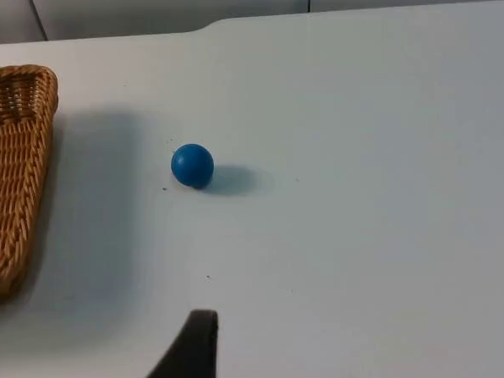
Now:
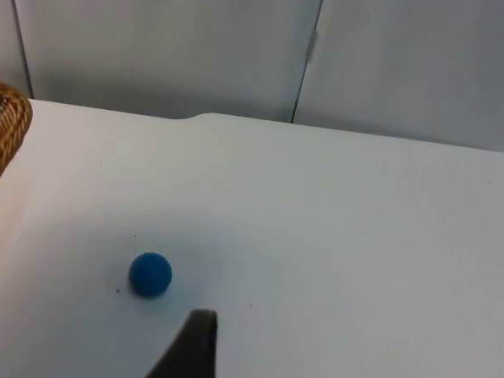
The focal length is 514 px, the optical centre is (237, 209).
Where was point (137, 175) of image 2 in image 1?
[161, 87]
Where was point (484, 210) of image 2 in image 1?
out of view
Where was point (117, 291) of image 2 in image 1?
[164, 189]
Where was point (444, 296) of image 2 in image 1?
[498, 139]
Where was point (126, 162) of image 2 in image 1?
[148, 78]
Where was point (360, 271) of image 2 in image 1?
[405, 132]
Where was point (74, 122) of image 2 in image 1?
[91, 52]
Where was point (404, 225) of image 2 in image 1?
[444, 83]
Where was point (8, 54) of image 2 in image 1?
[16, 3]
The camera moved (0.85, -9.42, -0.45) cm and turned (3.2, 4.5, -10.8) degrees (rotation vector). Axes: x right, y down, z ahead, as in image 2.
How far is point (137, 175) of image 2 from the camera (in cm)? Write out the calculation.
In image 1: (161, 87)
Lens distortion: small
With the camera's turn undone = (161, 87) rotated by (-3.2, -4.5, 10.8) degrees = (142, 100)
Parallax in y = 100 − 175 = -75 px
Pixels from centre = 100 − 209 = -109 px
Depth = (focal length × move down − pixels from centre × move ahead) ÷ parallax = (514 × (-9.42) − (-109) × (-0.45)) ÷ (-75) = (-4841.88 − 49.05) ÷ (-75) = -4890.93 ÷ (-75) = 65.2 cm
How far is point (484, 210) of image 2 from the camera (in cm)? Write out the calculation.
In image 1: out of view, so can't triangulate
Estimated depth ≈ 72.4 cm
